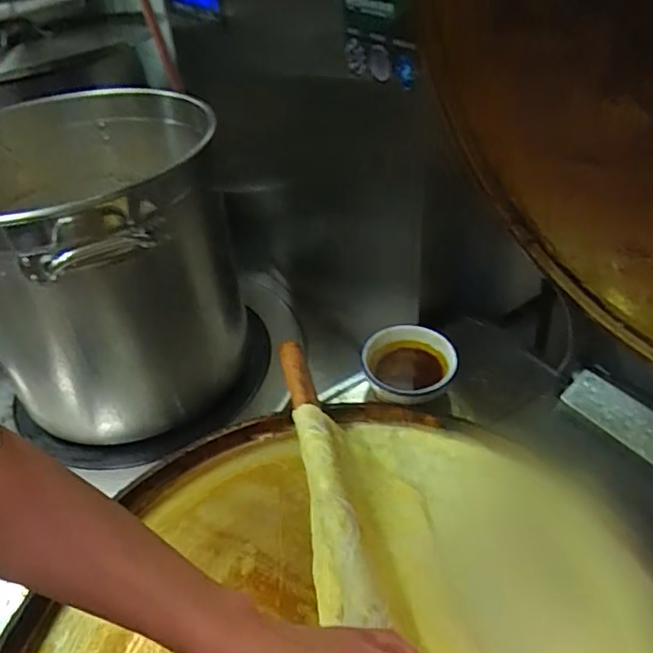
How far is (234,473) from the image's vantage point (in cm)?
56.5

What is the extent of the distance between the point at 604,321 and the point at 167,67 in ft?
3.012

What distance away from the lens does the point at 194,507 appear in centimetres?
53.8

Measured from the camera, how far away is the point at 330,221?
1.139 meters

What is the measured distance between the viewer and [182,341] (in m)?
0.834

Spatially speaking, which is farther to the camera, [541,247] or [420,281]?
[420,281]

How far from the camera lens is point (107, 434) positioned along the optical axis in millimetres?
812

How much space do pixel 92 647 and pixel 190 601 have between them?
0.579 feet

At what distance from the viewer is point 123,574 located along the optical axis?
328 millimetres

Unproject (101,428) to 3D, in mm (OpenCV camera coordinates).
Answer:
(-325, 148, 804)

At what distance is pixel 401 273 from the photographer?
120.0cm

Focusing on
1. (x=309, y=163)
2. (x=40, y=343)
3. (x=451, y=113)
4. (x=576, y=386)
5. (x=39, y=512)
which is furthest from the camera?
(x=309, y=163)

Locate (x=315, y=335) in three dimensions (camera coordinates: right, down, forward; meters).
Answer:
(-0.021, 0.016, 1.006)

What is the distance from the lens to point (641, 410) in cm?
53.1

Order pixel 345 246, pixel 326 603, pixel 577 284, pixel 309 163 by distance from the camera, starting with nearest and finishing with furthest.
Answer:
pixel 326 603, pixel 577 284, pixel 309 163, pixel 345 246

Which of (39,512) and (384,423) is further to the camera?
(384,423)

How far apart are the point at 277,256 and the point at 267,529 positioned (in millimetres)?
836

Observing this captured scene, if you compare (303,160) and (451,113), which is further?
(303,160)

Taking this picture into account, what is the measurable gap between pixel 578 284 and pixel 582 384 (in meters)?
0.120

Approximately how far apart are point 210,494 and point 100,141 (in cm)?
62.1

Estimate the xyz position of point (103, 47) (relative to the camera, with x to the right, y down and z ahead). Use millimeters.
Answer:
(-509, -639, 1274)

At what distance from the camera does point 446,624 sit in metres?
0.431

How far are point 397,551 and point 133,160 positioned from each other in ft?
2.297
